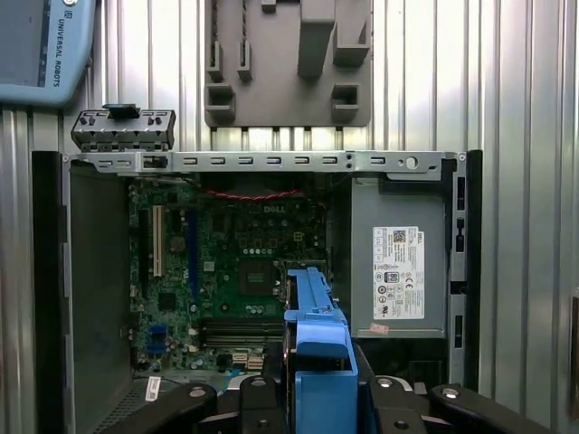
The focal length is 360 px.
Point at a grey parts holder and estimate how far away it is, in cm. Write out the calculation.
Pixel: (288, 63)
Edge pixels: (206, 63), (370, 62)
Apparent size = √((370 − 206)² + (63 − 62)²) = 164 px
Real size ≈ 20.1 cm
Depth = focal length × real size / apparent size = 360 × 20.1 / 164 = 44.1 cm
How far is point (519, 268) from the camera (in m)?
0.455
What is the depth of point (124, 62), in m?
0.453
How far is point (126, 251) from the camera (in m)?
0.435
